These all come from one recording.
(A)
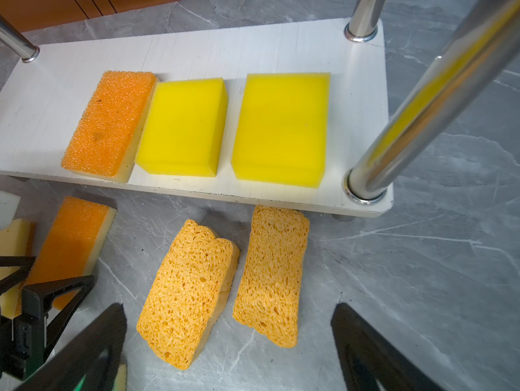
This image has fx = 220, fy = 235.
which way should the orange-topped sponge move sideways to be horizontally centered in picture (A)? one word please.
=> right
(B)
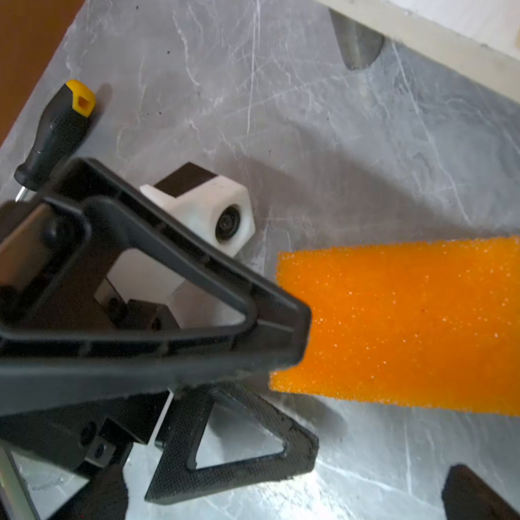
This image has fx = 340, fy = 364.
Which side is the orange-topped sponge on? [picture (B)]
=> right
